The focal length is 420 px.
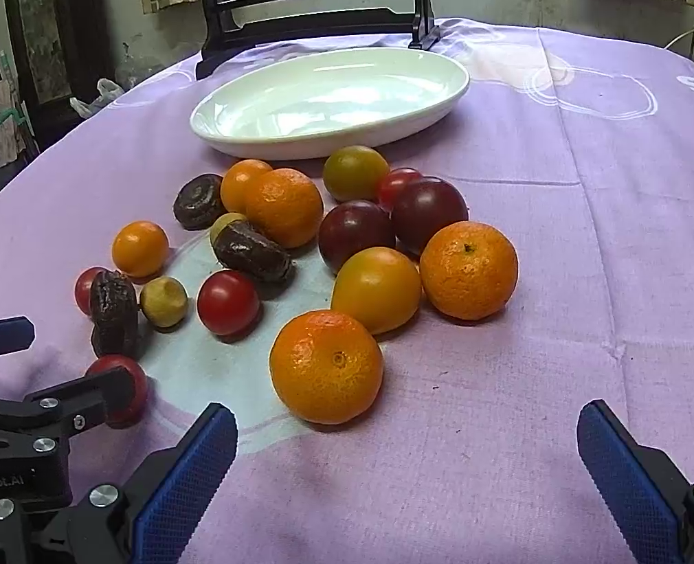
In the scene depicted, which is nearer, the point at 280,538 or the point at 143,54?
the point at 280,538

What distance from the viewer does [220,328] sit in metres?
0.19

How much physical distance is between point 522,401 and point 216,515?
0.13 m

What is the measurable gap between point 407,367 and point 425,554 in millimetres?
78

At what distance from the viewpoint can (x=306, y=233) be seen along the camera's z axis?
228mm

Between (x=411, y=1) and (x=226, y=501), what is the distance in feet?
4.07

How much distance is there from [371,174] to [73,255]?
238 millimetres

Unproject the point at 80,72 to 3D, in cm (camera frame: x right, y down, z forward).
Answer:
(-105.8, -78.8, 124.8)

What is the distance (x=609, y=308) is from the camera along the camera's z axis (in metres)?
0.17

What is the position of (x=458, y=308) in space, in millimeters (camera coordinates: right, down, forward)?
(47, 11, 175)

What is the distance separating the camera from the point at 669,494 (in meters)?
0.06

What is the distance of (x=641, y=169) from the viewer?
0.25 metres

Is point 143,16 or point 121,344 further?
point 143,16

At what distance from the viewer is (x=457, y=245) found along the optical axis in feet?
0.57

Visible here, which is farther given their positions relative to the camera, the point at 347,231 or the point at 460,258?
the point at 347,231

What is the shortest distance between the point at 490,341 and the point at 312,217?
0.11 m

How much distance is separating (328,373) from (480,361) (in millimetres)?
66

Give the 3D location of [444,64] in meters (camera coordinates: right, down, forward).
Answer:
(0.091, -0.216, 0.372)

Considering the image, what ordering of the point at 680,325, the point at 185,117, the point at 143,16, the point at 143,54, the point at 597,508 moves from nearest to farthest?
the point at 597,508
the point at 680,325
the point at 185,117
the point at 143,16
the point at 143,54

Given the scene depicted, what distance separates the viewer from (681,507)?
0.05 metres

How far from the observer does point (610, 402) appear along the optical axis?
14.1 cm

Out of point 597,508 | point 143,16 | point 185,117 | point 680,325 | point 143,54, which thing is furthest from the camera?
point 143,54

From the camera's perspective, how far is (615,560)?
0.319 ft
